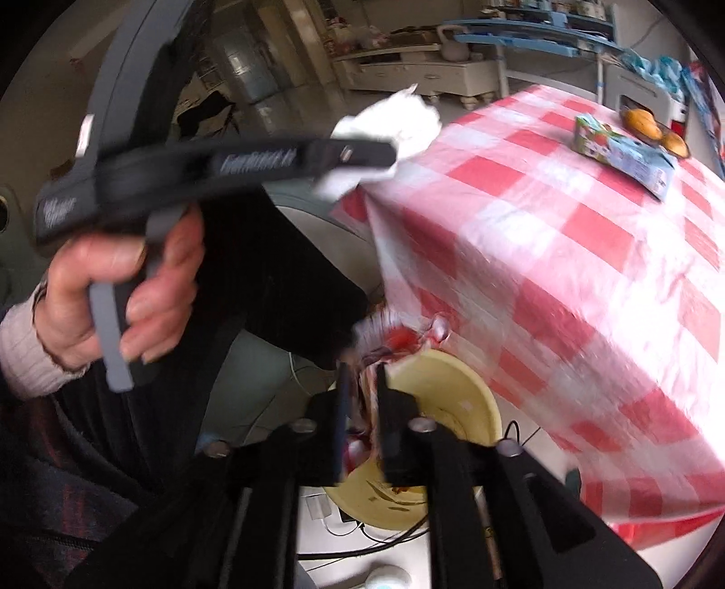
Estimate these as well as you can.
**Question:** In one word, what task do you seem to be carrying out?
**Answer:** Cleaning

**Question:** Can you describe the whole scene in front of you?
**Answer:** My gripper is holding a crumpled red and white item over a yellow bin on the floor, next to a table with a red and white checked cover. A colourful packet and a dish of orange-yellow items sit on the table, and to the left a person's hand grips a dark handheld device near a crumpled white tissue. Behind them are a white cabinet and a blue rack in an indoor room.

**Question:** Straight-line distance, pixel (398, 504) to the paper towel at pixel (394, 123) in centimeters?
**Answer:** 40.7 centimetres

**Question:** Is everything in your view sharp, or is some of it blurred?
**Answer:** Some of it is blurred, especially the gripper jaws and the item they hold, while the tabletop is clearer.

